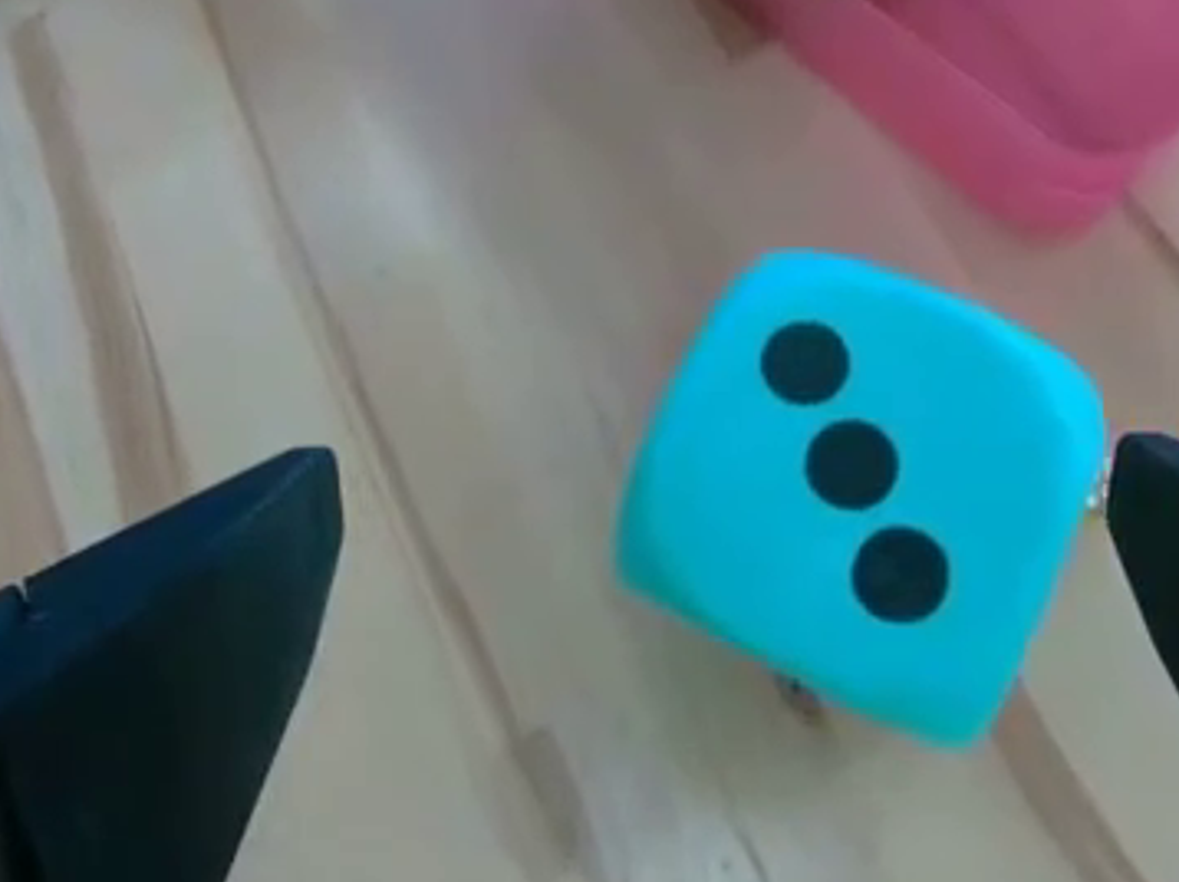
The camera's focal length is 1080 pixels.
the teal die at x=877, y=442_width ... 3.1 in
the teal die at x=877, y=442 depth (from camera) ... 8.0 in
